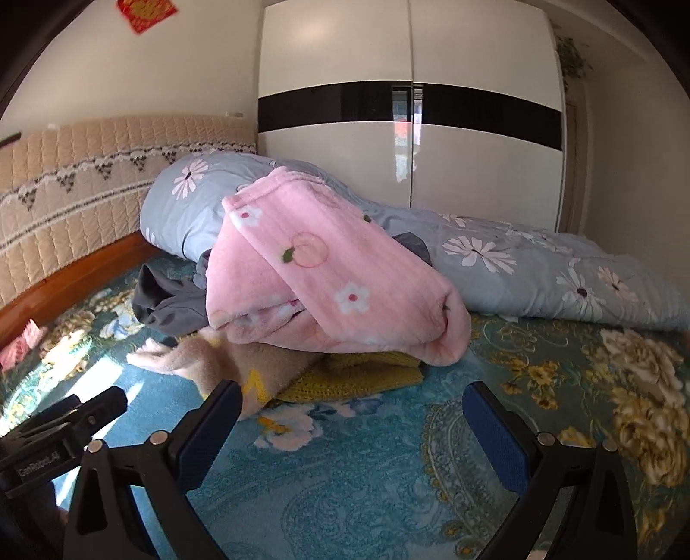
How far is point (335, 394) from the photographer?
309 mm

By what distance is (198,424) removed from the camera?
74 mm

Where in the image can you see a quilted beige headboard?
(65, 203)

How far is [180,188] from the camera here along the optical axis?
2.281ft

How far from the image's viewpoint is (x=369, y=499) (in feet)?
0.656

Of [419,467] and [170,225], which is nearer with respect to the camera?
[419,467]

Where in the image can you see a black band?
(380, 101)

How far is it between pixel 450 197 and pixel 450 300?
1.468 meters

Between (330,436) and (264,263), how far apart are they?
20.2cm

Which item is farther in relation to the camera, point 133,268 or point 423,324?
point 133,268

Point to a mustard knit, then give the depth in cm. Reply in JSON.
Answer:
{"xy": [358, 379], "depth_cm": 32.8}

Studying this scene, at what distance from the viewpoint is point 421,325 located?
283 mm

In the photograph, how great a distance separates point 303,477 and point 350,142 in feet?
5.716

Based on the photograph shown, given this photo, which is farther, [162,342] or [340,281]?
[162,342]

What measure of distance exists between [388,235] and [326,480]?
0.276m

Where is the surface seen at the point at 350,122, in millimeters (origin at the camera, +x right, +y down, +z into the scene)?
(6, -1158, 1408)

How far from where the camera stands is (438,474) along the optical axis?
21.8 cm

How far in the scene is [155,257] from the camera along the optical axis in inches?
32.15

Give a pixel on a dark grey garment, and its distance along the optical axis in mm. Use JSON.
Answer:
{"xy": [168, 297], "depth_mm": 351}

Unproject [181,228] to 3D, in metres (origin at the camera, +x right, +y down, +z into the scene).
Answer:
(-0.518, -0.232, 0.675)

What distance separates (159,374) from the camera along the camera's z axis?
338 mm
